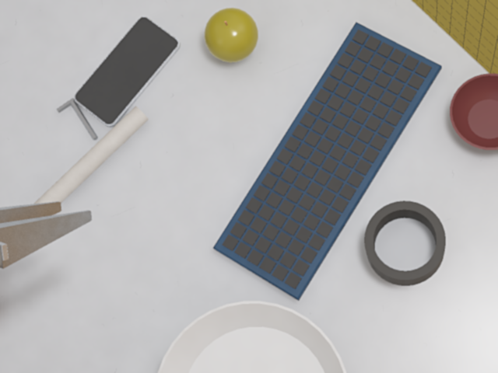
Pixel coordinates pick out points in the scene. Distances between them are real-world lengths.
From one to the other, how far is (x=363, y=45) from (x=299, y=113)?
125mm

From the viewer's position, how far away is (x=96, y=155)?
52.45 inches

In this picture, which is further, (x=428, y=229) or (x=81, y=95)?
(x=81, y=95)

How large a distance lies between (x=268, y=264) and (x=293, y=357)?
0.395ft

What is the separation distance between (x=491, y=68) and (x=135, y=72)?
645 millimetres

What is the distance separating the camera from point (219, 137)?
4.388ft

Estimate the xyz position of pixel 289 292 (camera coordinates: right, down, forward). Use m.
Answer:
(0.050, 0.133, 1.256)

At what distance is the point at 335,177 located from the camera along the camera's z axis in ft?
4.210

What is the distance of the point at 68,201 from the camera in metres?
1.349

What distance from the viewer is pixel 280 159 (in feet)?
4.259

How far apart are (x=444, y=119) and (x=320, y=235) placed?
22.3 centimetres

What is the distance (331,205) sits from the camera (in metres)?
1.275

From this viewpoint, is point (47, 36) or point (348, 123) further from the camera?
point (47, 36)

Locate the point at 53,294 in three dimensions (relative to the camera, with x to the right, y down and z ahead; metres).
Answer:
(-0.258, 0.142, 1.319)

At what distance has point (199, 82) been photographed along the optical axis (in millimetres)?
1362

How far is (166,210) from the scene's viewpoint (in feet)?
4.342

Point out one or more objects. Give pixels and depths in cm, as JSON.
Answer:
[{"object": "keyboard", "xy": [327, 160], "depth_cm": 128.8}, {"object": "phone", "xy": [127, 71], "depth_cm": 137.4}]
